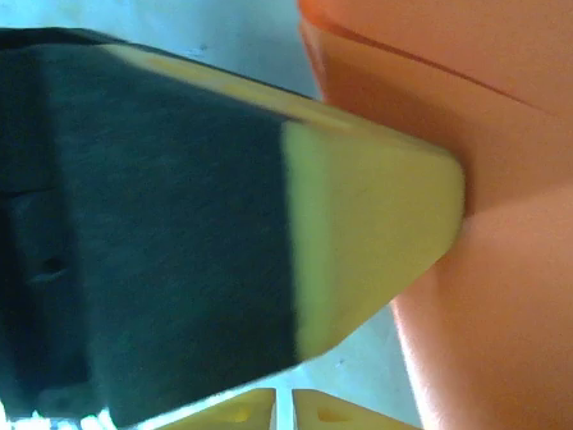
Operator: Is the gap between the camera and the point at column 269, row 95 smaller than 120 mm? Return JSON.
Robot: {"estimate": true}
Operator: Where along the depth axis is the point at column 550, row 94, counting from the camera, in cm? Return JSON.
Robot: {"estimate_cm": 7.8}
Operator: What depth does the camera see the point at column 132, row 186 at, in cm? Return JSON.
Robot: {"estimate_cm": 6.5}
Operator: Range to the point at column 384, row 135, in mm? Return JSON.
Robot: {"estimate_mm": 82}
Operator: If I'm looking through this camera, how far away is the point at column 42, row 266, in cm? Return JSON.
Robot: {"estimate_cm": 7.4}
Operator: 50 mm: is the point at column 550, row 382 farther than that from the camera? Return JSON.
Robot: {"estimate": true}
